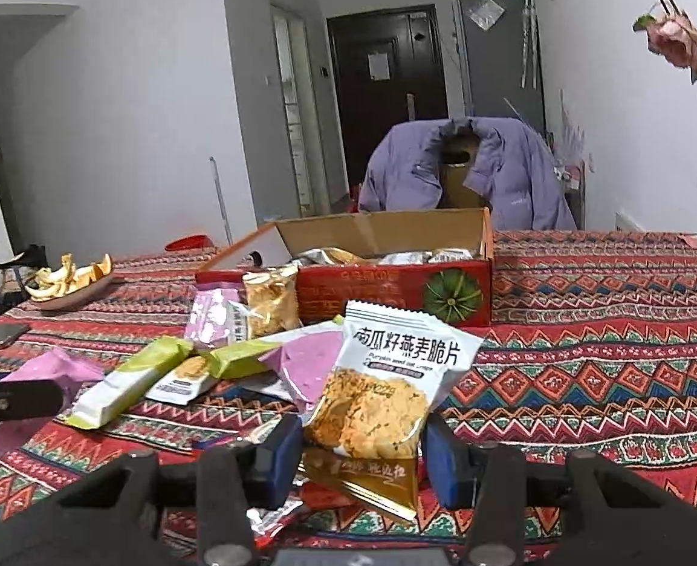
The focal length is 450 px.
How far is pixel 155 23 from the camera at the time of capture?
2617mm

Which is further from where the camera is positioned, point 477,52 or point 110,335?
point 477,52

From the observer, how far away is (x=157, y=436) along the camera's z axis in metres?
0.33

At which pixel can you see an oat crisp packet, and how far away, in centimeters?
(392,384), 14.5 centimeters

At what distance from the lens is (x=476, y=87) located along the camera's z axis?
2783 millimetres

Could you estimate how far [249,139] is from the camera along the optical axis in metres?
2.95

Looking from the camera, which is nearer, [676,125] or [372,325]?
[372,325]

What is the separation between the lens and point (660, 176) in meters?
0.99

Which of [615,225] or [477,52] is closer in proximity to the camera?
[615,225]

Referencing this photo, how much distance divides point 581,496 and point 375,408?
3.09 inches

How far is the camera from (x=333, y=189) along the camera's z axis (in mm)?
4732

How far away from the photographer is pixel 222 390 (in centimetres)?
38.8

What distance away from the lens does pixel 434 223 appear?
0.63 meters

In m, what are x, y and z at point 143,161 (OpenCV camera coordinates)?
(-1.540, -0.933, 3.061)

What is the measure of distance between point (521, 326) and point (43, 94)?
4.23 m

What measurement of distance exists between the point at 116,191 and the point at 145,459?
370.4 cm

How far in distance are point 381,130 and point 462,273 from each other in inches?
184.56

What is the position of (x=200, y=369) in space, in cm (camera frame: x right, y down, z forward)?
(-14.1, 8.0, 40.5)
